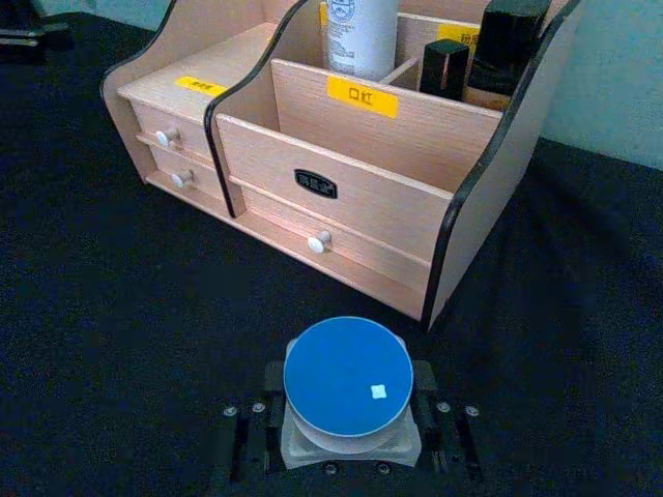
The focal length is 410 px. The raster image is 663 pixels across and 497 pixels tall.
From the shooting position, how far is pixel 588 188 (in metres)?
0.32

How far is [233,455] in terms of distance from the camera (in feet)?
0.39

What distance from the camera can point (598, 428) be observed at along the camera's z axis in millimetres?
202

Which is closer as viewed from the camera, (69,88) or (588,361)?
(588,361)

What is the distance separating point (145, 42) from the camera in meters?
0.62

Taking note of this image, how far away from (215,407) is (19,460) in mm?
101

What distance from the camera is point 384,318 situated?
253 millimetres

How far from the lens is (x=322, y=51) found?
31.7 centimetres

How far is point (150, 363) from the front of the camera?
24.1cm

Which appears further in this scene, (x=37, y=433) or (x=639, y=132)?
(x=639, y=132)

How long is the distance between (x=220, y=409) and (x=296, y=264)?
0.354ft

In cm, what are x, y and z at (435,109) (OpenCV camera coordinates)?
(5.9, -7.7, 22.6)

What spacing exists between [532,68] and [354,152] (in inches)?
4.68

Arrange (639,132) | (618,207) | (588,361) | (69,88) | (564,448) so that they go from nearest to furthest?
(564,448) < (588,361) < (618,207) < (639,132) < (69,88)

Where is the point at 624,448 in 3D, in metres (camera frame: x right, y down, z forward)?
(0.142, 0.097, 0.195)

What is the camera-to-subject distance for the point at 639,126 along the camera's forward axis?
34.4 cm

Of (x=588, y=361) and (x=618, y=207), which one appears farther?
(x=618, y=207)

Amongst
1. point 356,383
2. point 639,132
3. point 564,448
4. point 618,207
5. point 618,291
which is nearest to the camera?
point 356,383

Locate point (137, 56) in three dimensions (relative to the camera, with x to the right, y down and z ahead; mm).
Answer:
(-147, -148, 311)

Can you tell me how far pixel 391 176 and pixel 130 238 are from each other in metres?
0.22

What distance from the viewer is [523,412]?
0.687 feet

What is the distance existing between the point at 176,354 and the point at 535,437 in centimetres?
20.1

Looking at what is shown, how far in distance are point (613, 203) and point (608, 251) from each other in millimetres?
53
